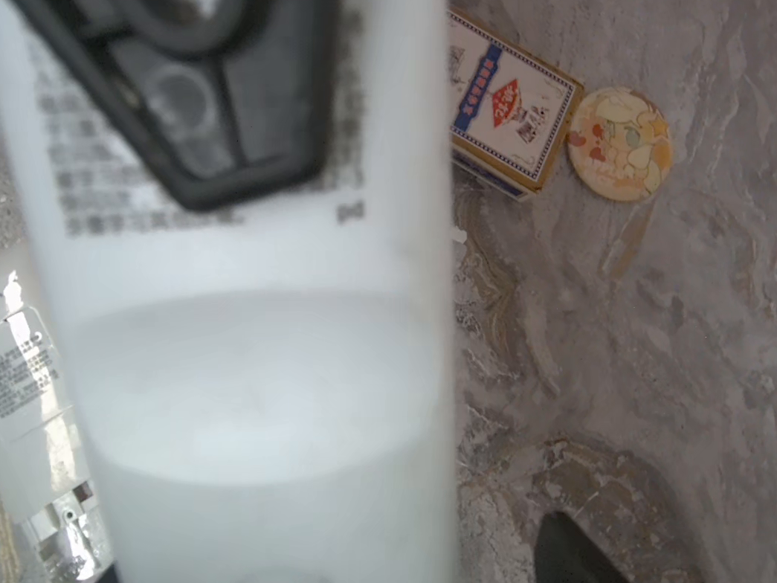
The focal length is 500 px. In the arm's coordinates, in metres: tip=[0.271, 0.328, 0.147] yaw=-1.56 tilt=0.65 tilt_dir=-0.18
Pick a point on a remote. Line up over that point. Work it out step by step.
Remote: at (259, 401)
Going straight down, the gripper lands at: (346, 545)
Error right in the image ≈ -0.016 m
Error up in the image ≈ 0.029 m
Image right, in the arm's axes = (cos(yaw), sin(yaw)) = (cos(-1.56), sin(-1.56)) = (0.011, -1.000)
Image up, in the arm's axes = (-sin(yaw), cos(yaw)) = (1.000, 0.011)
Move = error right * image right + error up * image up = -0.016 * (0.011, -1.000) + 0.029 * (1.000, 0.011) = (0.029, 0.016) m
New position = tip + move = (0.271, 0.328) + (0.029, 0.016) = (0.300, 0.344) m
Distance to move = sqrt(0.029^2 + 0.016^2) = 0.033 m
Lined up already (within 0.02 m)? 0.033 >= 0.02, so no
